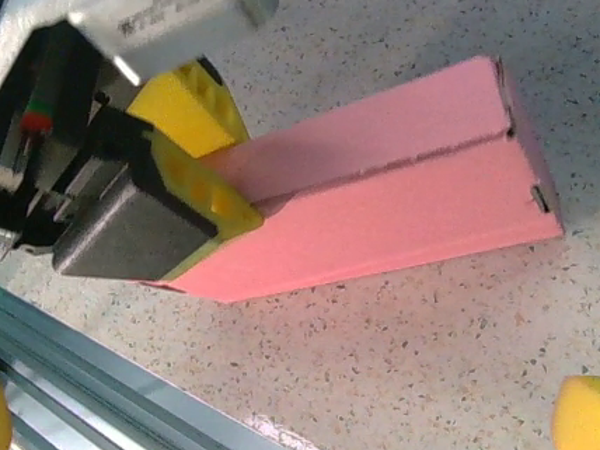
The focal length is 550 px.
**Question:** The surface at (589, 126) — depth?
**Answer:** About 27.0 centimetres

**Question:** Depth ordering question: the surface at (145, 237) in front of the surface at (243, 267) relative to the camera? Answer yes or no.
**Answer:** Yes

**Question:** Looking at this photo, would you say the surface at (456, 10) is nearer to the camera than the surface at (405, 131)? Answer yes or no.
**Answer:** No

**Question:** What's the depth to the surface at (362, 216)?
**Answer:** About 21.0 centimetres

